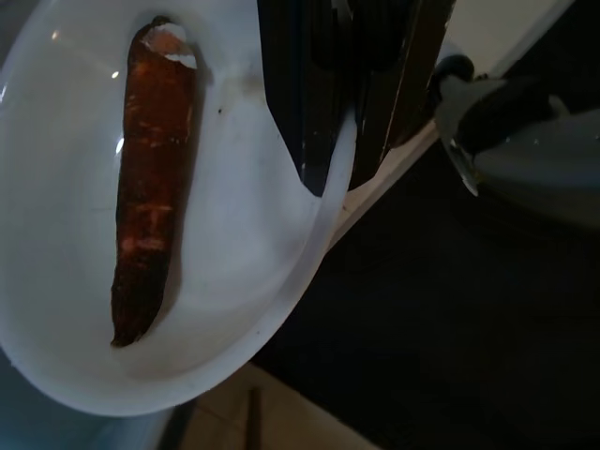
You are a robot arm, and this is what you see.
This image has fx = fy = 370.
Prompt: Quick one: point (96, 399) or the glossy white plate at pixel (57, 282), which is farther out from the camera?
Response: The glossy white plate at pixel (57, 282)

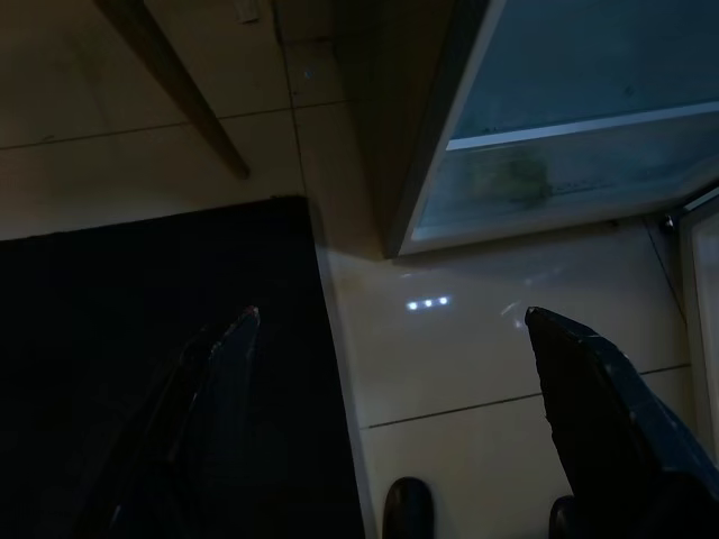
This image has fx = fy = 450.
Prompt: Quick one: point (589, 128) or point (203, 349), which is farther out from the camera?
Response: Point (589, 128)

